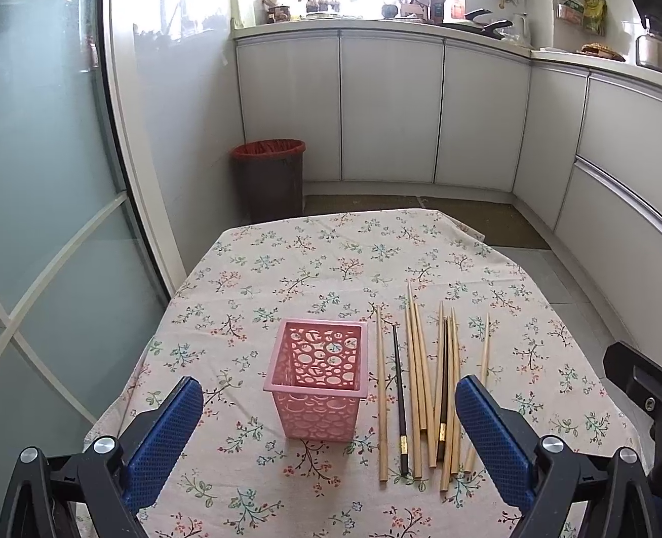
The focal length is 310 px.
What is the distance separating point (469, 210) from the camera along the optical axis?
126.4cm

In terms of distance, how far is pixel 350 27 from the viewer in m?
0.91

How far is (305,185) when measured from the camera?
1.34 metres

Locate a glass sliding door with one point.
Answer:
(2, 216)

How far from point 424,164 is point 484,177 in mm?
294

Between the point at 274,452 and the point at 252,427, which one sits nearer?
the point at 274,452

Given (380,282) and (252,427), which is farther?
(380,282)

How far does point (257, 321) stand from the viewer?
41.6cm

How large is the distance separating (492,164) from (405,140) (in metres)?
0.41

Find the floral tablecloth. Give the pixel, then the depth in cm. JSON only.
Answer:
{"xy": [280, 277], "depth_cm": 49.6}

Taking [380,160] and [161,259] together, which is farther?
[380,160]

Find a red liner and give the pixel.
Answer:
[270,147]

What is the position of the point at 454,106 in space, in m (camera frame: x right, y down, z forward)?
(0.495, -0.669, 1.075)

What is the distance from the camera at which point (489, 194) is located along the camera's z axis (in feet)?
4.28

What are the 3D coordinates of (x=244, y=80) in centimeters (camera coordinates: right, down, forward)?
(-33.9, -75.8, 105.3)

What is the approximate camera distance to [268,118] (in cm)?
115.0

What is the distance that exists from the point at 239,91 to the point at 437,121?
80.3 cm

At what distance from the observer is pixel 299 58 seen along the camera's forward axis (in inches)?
39.23

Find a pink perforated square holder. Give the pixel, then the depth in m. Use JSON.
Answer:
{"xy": [317, 378], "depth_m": 0.315}

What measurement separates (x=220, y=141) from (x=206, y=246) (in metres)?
0.37

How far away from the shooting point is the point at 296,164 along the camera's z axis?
104.7cm
